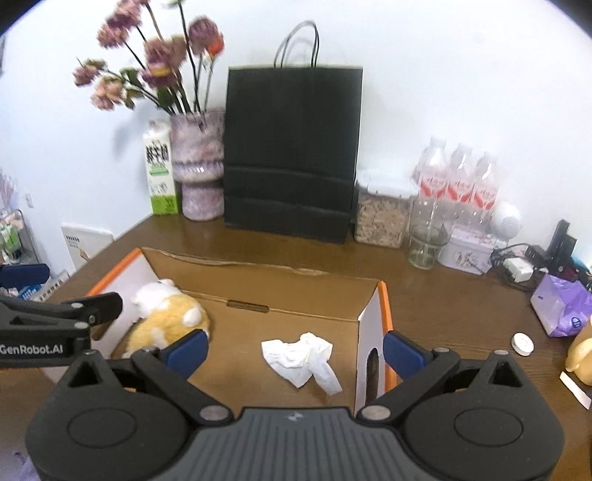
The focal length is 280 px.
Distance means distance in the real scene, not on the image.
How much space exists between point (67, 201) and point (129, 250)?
2.503 ft

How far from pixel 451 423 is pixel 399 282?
39.9cm

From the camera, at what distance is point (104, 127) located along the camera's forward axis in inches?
24.39

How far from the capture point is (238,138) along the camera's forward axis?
464 mm

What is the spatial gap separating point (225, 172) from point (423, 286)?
41.9 cm

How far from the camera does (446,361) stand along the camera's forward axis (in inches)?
3.08

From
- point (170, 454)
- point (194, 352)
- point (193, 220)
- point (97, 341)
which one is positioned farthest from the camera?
point (193, 220)

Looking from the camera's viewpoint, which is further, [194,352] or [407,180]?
[407,180]

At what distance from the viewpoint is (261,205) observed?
51.8cm

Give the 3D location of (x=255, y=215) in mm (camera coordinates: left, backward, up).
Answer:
(80, -531, 102)

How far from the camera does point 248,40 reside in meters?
0.431

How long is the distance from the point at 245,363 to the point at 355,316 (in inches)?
5.80

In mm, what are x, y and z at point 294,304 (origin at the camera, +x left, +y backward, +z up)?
(2, -345, -47)

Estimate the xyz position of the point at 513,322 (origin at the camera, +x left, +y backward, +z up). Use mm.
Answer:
(-352, -339, -90)

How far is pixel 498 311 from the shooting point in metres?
0.363

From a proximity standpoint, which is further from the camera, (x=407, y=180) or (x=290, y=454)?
(x=407, y=180)

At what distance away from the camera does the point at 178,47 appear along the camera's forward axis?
0.314 m

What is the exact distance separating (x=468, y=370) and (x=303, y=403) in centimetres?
20.8

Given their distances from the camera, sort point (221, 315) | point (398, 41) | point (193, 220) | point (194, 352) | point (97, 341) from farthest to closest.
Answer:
point (193, 220)
point (398, 41)
point (221, 315)
point (97, 341)
point (194, 352)

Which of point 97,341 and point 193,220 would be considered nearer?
point 97,341

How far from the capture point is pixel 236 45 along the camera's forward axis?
1.442 ft

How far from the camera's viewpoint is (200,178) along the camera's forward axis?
51.6cm

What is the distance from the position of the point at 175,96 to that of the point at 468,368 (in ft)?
1.902
